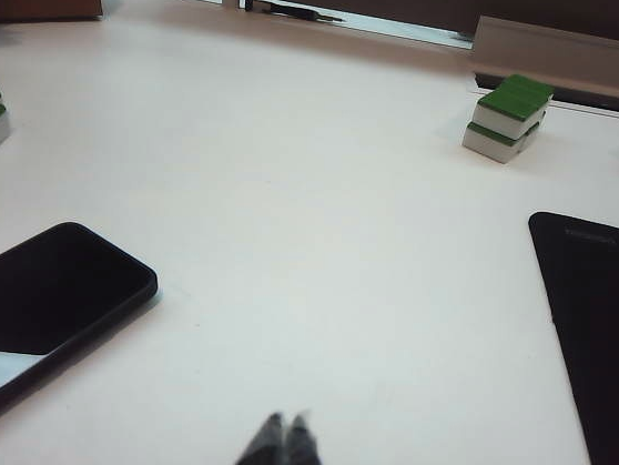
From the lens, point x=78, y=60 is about 50 cm away.
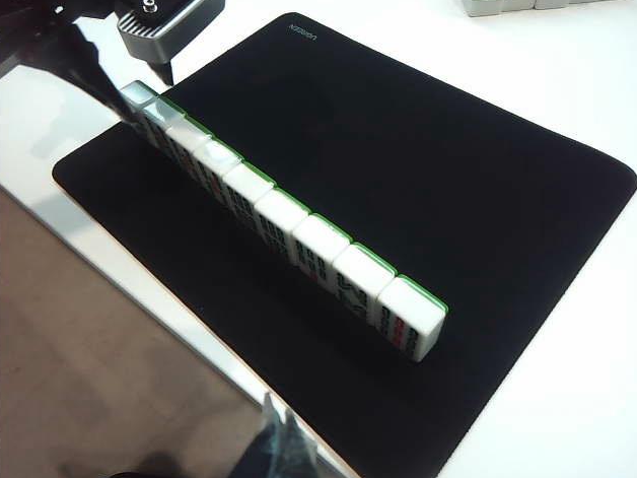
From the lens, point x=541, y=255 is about 30 cm away.
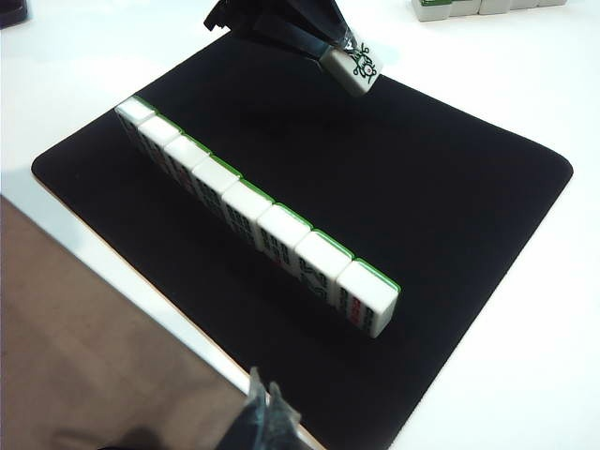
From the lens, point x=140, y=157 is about 37 cm away.
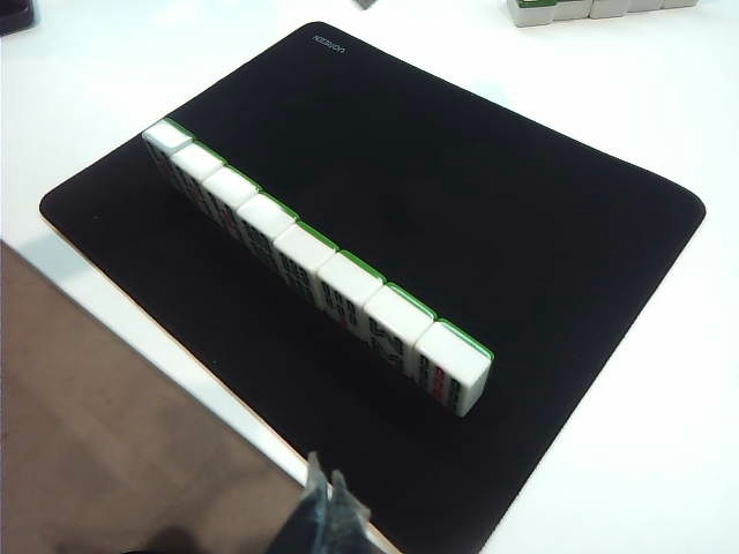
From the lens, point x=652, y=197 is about 35 cm away.
